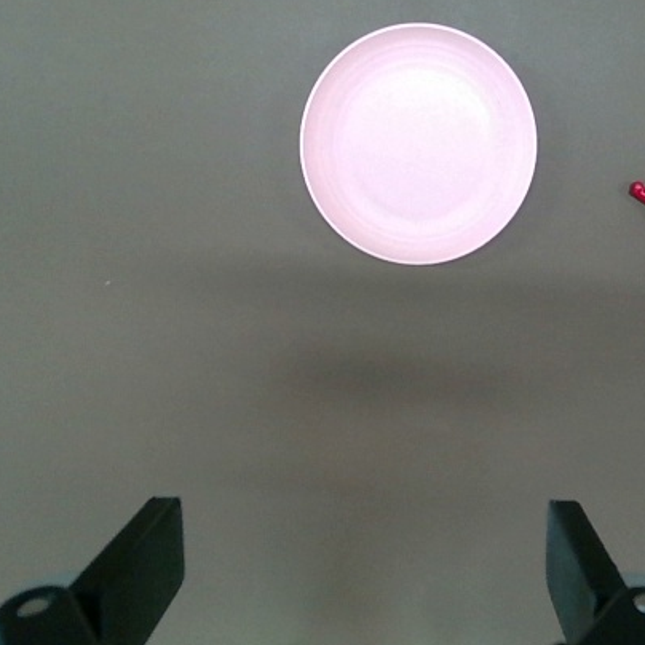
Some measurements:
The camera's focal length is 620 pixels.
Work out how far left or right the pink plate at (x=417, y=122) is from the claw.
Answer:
Right by 2.0 centimeters.
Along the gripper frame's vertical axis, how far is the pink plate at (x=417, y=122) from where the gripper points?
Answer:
Up by 16.4 centimeters.
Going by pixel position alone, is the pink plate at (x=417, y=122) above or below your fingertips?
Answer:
Above.
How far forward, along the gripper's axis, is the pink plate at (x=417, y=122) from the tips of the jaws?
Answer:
38.0 centimeters.
